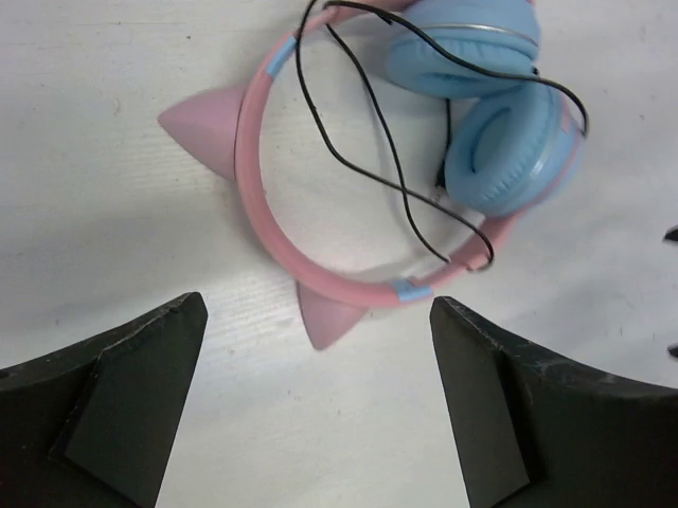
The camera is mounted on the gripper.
In this image, how far are the gripper's fingertips from the pink headband?
Answer:
13.9 cm
Looking at the gripper, is the headphones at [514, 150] off to its left or its right?
Answer:
right
